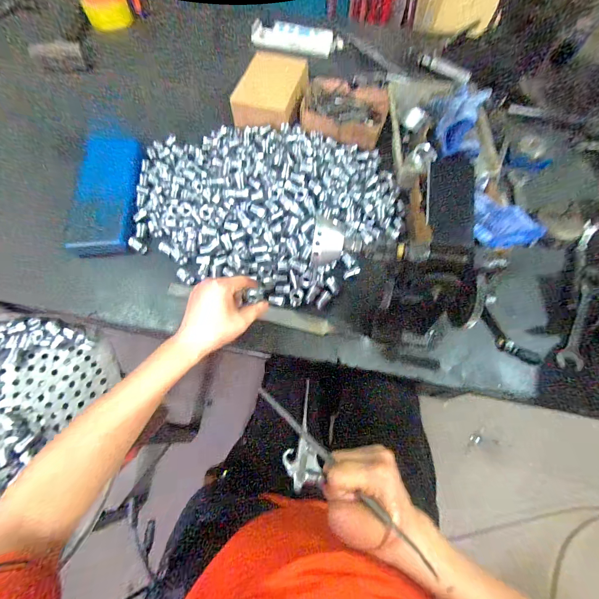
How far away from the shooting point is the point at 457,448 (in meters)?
0.997

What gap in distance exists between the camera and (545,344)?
0.441m

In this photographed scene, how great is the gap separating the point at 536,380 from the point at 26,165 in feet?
3.063

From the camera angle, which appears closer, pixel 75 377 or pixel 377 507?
pixel 377 507

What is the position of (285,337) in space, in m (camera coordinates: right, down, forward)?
(-0.022, 0.058, 0.449)

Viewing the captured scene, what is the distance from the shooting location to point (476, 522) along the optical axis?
3.103 feet

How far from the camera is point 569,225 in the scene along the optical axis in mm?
510

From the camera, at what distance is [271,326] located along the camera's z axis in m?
0.451

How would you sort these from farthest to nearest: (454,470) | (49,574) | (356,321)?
1. (454,470)
2. (356,321)
3. (49,574)

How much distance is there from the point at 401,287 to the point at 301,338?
17.2 cm

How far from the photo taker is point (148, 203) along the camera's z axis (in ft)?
1.710

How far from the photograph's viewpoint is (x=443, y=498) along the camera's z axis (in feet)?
3.299

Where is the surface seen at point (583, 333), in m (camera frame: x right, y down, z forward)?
(0.447, 0.053, 0.466)

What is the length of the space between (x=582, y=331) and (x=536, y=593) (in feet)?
2.974

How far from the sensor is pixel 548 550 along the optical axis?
2.800 ft

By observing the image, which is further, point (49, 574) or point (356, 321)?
point (356, 321)

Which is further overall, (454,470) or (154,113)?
(454,470)

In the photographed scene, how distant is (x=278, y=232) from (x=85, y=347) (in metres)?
0.357

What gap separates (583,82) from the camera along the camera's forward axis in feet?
2.012

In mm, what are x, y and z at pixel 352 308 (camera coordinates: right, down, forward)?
(81, 14, 451)

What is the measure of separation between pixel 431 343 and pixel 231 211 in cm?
37.6

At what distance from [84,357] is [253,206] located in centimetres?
36.1

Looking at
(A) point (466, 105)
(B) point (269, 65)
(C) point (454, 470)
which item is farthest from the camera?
(C) point (454, 470)
